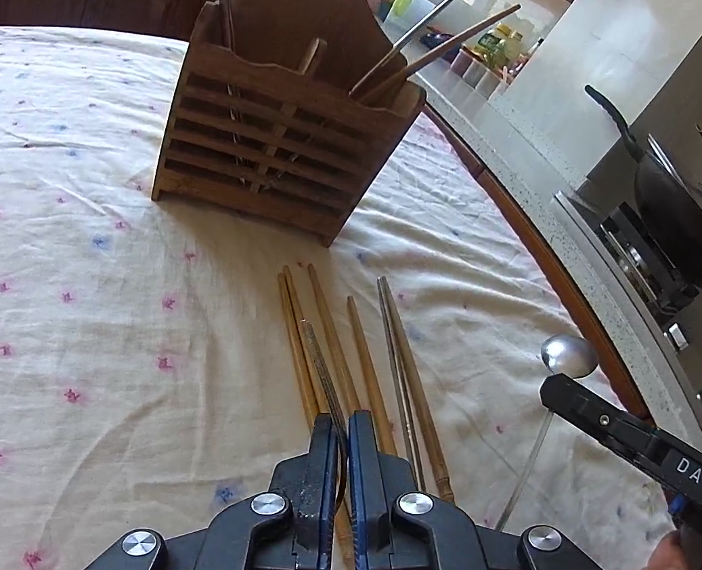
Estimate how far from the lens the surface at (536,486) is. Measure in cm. 25.9 centimeters
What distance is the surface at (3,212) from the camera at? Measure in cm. 19.0 centimeters
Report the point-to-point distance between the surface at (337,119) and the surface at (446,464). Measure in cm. 22.3 centimeters
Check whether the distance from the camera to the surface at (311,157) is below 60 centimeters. yes
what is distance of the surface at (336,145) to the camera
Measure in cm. 26.2 centimeters
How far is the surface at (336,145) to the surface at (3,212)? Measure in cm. 22.1 centimeters
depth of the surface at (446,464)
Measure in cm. 23.6 centimeters
